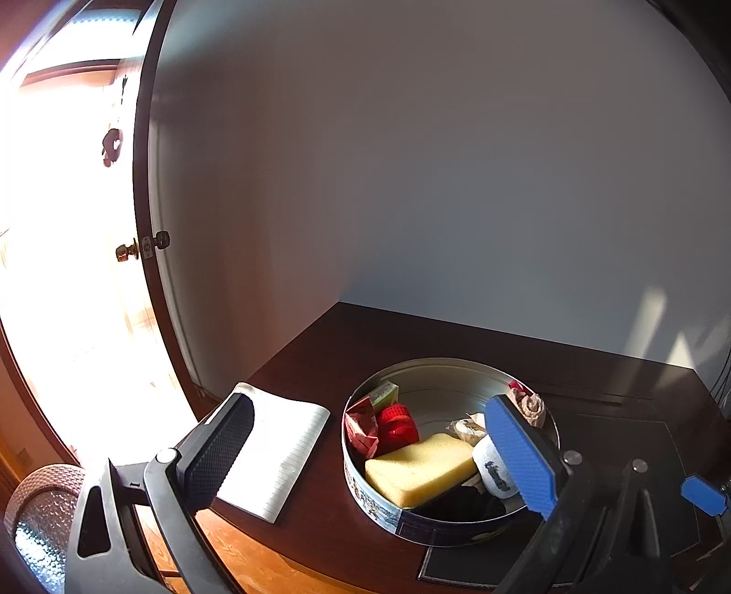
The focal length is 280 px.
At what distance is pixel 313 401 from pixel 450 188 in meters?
0.503

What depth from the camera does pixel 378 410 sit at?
0.354 meters

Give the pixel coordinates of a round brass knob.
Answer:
[126,250]

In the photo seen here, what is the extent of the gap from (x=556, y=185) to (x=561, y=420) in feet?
1.529

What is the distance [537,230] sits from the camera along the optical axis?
0.508 meters

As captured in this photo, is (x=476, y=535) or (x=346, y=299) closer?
(x=476, y=535)

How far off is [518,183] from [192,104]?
1099mm

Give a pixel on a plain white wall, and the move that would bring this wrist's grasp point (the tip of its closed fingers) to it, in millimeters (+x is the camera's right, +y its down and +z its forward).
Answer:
(434,183), offset (147, -319, 423)

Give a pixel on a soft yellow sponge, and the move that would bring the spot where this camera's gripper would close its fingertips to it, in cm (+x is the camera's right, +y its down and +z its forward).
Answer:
(421, 466), offset (5.2, 11.3, 10.8)

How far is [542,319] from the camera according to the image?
1.895 ft

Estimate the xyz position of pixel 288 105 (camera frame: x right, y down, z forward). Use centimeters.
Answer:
(-21.2, -55.6, 57.7)

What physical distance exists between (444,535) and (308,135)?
0.809 m

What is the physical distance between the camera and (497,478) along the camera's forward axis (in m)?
0.214

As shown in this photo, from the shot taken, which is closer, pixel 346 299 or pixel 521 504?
pixel 521 504

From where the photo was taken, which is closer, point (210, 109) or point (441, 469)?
point (441, 469)

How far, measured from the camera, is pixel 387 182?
1.939ft

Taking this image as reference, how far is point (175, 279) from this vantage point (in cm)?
105.0

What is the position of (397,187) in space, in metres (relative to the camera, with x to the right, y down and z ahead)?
(0.067, -0.286, 0.587)

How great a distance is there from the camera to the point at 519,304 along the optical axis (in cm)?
58.7

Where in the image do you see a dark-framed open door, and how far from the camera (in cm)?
(142, 229), 49.9 cm

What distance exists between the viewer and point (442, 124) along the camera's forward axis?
0.489 m

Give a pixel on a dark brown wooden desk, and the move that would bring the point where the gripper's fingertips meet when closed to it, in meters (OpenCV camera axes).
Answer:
(411, 338), offset (0.096, 0.020, 0.472)
